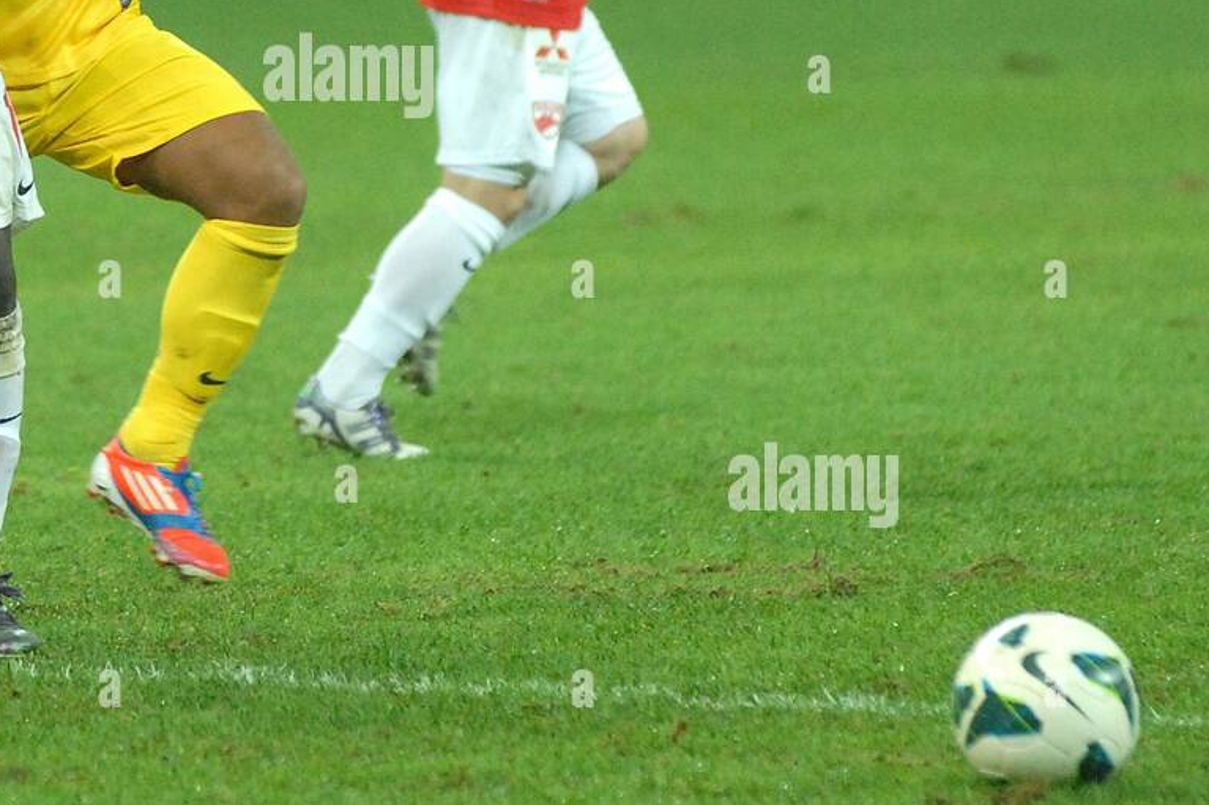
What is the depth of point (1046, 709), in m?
4.74
